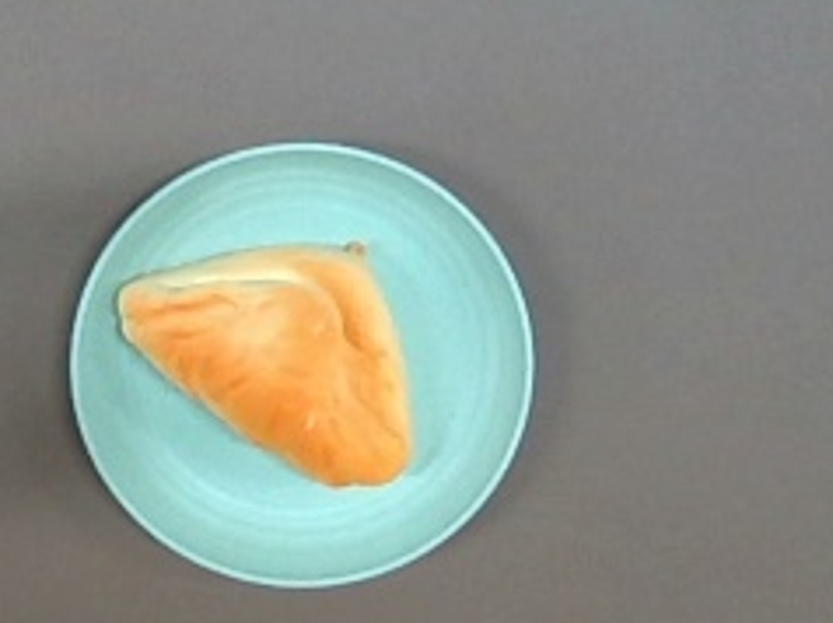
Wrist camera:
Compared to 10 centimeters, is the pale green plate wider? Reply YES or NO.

YES

